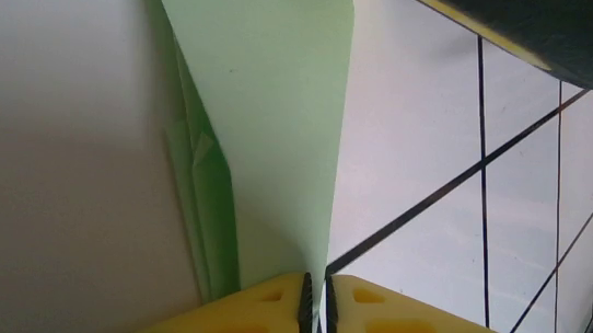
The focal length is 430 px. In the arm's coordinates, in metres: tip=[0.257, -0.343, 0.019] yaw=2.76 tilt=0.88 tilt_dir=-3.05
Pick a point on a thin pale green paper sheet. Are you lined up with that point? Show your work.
Thin pale green paper sheet: pixel (257, 2)
Where the gripper would land, going straight down: (293, 282)
Offset right in the image ≈ -0.008 m
Offset up in the image ≈ 0.061 m
Image right, in the arm's axes = (cos(yaw), sin(yaw)) = (cos(2.76), sin(2.76)) = (-0.928, 0.372)
Image up, in the arm's axes = (-sin(yaw), cos(yaw)) = (-0.372, -0.928)
Move = offset right × image right + offset up × image up = -0.008 × (-0.928, 0.372) + 0.061 × (-0.372, -0.928) = (-0.015, -0.060) m
New position = tip + move = (0.257, -0.343) + (-0.015, -0.060) = (0.242, -0.403) m
Distance to move = √((-0.015)² + (-0.060)²) = 0.062 m
Lined up (within 0.02 m)? 0.062 ≥ 0.02, so no
